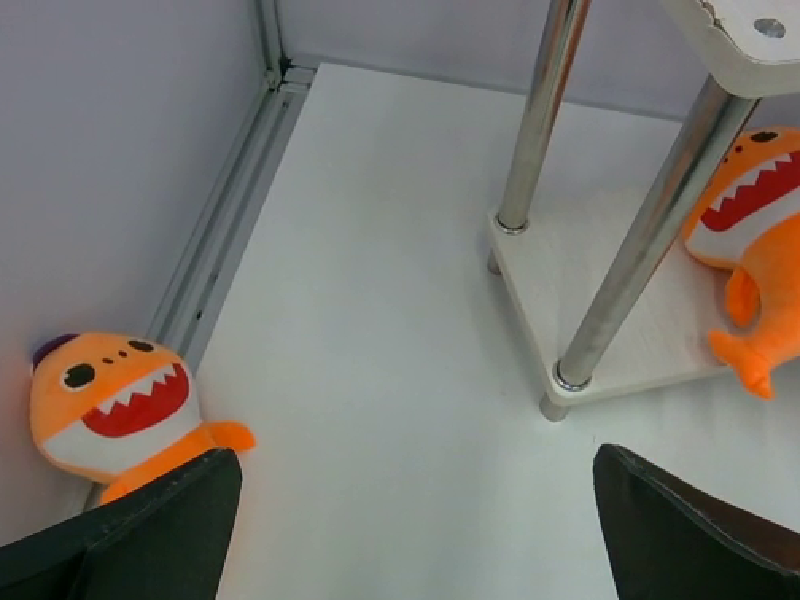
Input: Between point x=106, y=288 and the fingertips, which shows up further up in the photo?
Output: Point x=106, y=288
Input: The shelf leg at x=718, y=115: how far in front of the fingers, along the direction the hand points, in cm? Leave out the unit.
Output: 17.7
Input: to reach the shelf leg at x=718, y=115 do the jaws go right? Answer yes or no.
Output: Yes
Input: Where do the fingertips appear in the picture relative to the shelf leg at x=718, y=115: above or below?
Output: Below
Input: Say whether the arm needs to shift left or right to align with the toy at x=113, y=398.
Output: left
